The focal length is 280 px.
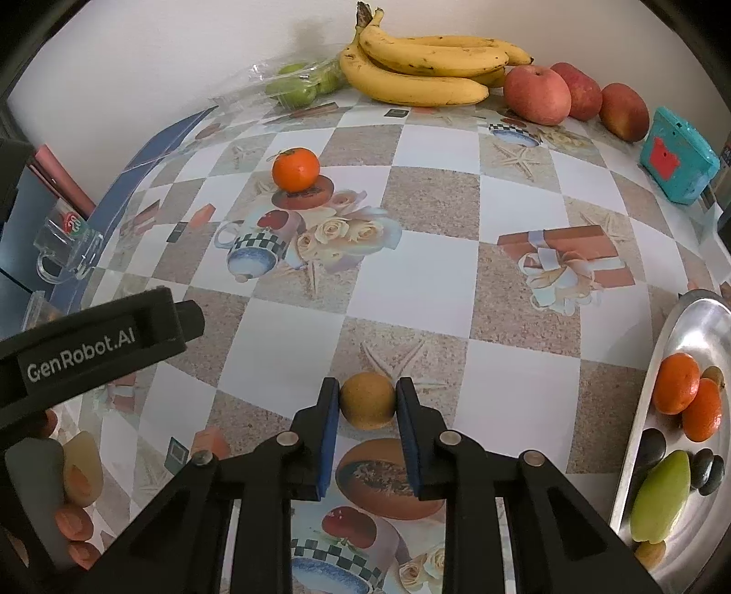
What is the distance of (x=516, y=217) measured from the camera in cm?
15.7

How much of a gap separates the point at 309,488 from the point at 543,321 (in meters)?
0.137

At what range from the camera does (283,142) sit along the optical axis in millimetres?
237

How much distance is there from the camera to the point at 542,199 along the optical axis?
0.519 ft

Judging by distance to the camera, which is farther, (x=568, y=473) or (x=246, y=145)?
(x=246, y=145)

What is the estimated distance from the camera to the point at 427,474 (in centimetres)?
6.7

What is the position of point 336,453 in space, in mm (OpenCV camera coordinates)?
(-13, 69, 125)

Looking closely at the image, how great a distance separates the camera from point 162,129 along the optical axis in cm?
43.7

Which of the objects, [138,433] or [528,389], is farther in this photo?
[138,433]

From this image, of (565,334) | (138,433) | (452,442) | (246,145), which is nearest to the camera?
(452,442)

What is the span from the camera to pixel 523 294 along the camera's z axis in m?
0.138

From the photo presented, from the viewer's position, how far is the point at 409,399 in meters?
0.103

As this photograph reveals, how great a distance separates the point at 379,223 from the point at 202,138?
355mm

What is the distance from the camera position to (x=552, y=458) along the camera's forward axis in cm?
10.2

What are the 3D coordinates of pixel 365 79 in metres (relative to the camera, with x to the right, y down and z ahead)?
(0.001, -0.250, 0.221)

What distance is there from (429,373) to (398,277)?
0.057 m

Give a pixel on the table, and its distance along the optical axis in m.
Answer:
[457, 256], 0.154 m

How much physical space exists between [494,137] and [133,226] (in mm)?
416

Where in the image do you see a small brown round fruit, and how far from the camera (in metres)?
(367, 400), 0.112 metres
